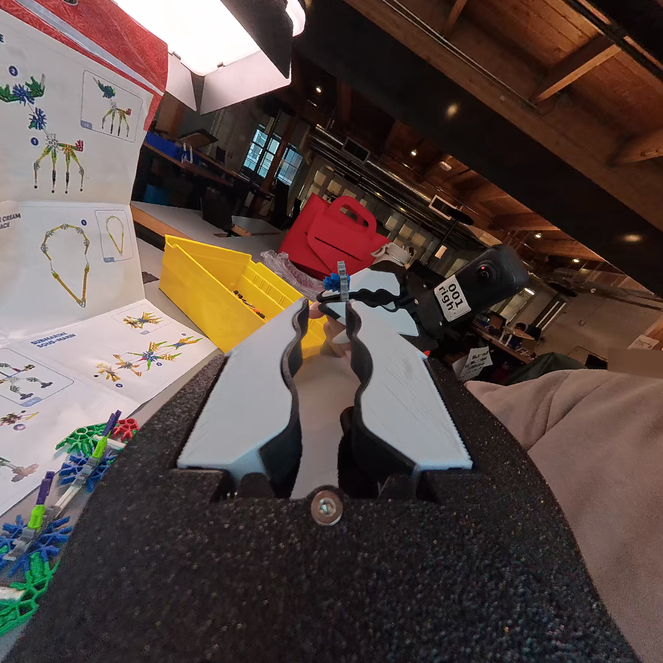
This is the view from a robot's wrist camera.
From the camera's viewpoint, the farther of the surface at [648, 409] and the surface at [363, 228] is the surface at [363, 228].
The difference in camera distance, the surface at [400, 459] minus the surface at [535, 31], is -262.4 cm.
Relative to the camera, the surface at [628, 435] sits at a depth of 27.5 cm.
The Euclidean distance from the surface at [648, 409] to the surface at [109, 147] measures 66.3 cm.
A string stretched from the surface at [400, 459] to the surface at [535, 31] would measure 438.8 cm.
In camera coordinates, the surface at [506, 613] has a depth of 4.1 cm.
